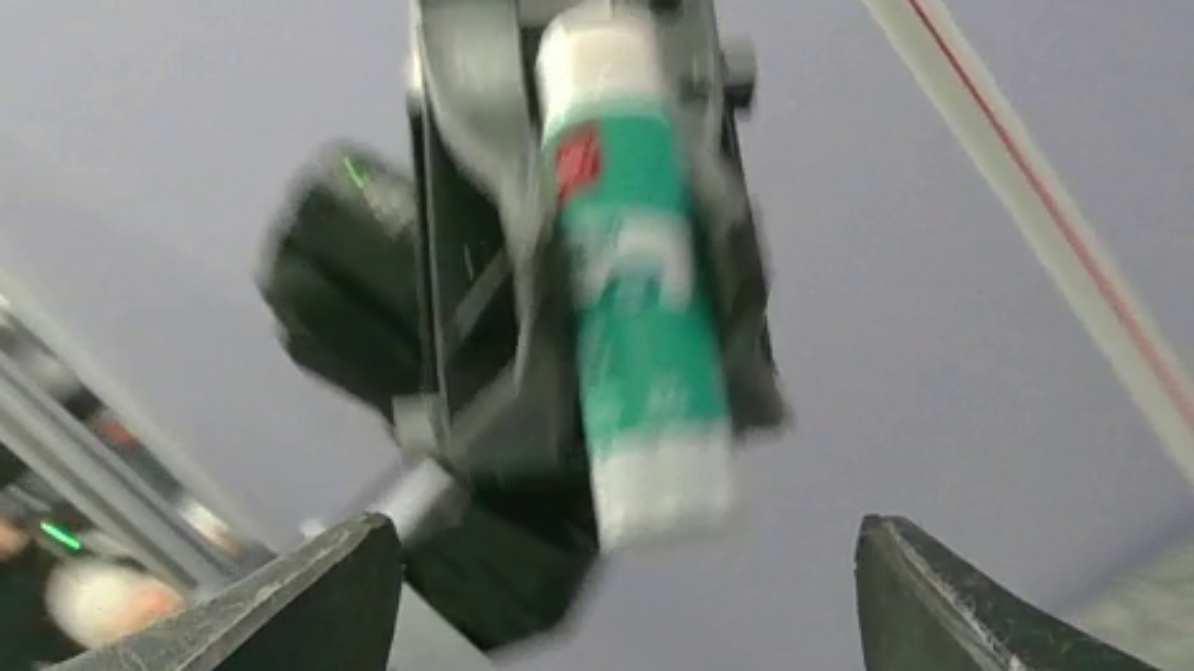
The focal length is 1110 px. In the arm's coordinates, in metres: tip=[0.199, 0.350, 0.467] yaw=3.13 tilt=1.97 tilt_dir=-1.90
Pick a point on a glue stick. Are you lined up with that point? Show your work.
Glue stick: at (646, 331)
Where the gripper would land if it went straight down: (627, 539)
Error right in the picture ≈ 0.019 m
Error up in the picture ≈ 0.008 m
Picture right, in the arm's axes = (cos(yaw), sin(yaw)) = (cos(3.13), sin(3.13)) = (-1.000, 0.012)
Picture up, in the arm's axes = (-sin(yaw), cos(yaw)) = (-0.012, -1.000)
Move = error right · picture right + error up · picture up = 0.019 · (-1.000, 0.012) + 0.008 · (-0.012, -1.000) = (-0.019, -0.008) m
Goal = tip + move = (0.199, 0.350) + (-0.019, -0.008) = (0.180, 0.342) m
Length of the move = √((-0.019)² + (-0.008)²) = 0.021 m
Lined up (within 0.02 m)? 0.021 ≥ 0.02, so no
